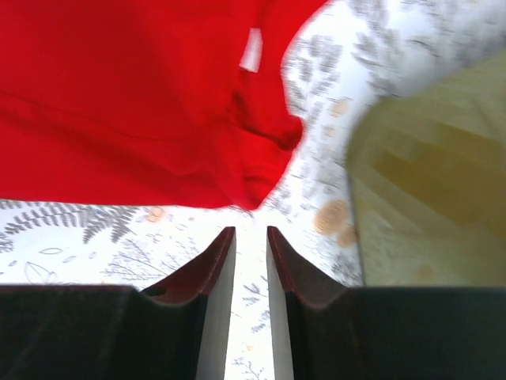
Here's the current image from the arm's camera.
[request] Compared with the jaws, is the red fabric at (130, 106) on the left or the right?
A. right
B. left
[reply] B
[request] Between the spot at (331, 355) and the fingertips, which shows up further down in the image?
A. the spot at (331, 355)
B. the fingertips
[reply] A
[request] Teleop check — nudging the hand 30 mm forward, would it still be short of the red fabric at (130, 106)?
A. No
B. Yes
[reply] B
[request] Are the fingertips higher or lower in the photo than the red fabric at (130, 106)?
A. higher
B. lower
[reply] B
